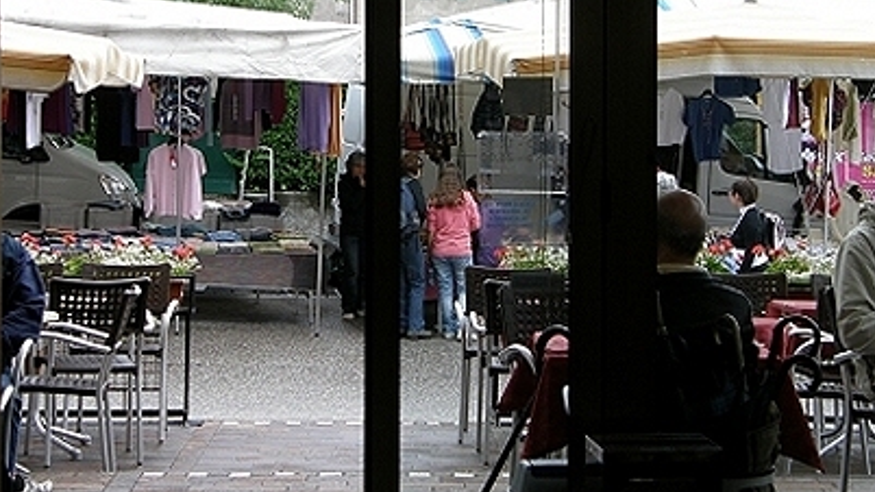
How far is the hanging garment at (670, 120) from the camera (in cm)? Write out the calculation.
Opposite edges: (670, 87), (670, 145)
True size ~ 32.6 cm
Apparent size = 145 - 87 = 58 px
Focal length ~ 1620 px
Distance = focal length * true size / apparent size = 1620 * 32.6 / 58 = 910.6 cm
